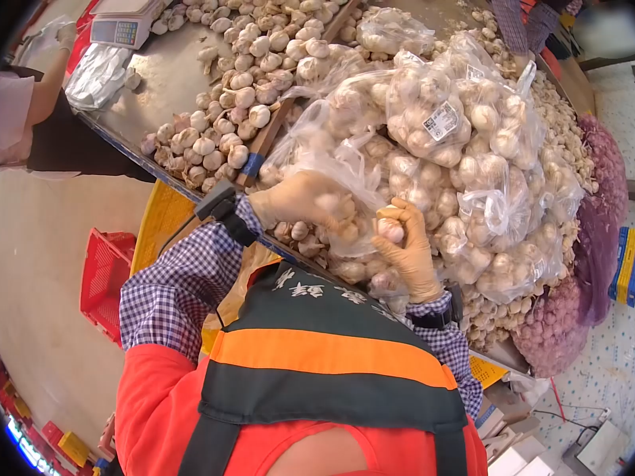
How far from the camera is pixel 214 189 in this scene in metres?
0.330

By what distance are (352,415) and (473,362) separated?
3.167ft

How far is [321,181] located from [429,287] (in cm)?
23.2

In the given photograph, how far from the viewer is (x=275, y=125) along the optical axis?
1.405 feet

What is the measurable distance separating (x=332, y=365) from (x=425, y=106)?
350mm

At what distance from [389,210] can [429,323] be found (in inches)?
7.64

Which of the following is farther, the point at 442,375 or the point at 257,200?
the point at 257,200

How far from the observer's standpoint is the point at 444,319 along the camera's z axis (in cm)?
33.6

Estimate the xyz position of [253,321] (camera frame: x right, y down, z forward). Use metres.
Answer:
(-0.066, 0.084, 0.231)

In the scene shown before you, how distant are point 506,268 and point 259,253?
0.684m

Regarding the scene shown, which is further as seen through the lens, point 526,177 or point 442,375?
point 526,177

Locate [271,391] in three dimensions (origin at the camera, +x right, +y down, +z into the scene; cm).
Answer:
(-3.9, 12.5, 16.9)

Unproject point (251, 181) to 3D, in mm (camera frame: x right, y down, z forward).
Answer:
(-125, -107, 445)

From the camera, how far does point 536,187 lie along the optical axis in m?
0.319

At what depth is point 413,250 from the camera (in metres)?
0.334

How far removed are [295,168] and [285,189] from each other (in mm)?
61

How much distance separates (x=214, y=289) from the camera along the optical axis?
334 millimetres

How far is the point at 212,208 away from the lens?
0.321 m

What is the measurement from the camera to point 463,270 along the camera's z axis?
395 millimetres

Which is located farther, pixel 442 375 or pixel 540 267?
pixel 540 267

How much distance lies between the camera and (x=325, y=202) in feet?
1.247
